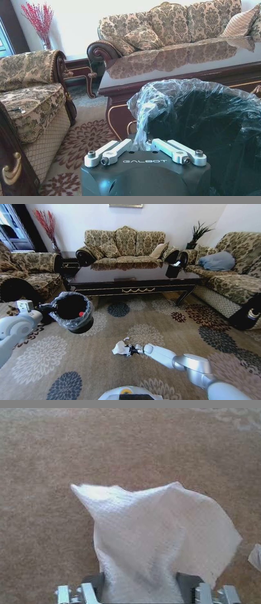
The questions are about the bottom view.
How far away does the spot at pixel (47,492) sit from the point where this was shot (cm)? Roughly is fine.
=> 30cm.
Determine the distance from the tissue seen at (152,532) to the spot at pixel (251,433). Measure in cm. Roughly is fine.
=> roughly 37cm
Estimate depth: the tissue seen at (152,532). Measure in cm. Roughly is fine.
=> Close to 24cm.
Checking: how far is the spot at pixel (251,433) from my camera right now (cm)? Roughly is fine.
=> The spot at pixel (251,433) sits about 49cm away.
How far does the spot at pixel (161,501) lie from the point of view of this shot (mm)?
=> It's roughly 247mm from the lens.
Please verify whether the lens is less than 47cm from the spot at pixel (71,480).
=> yes
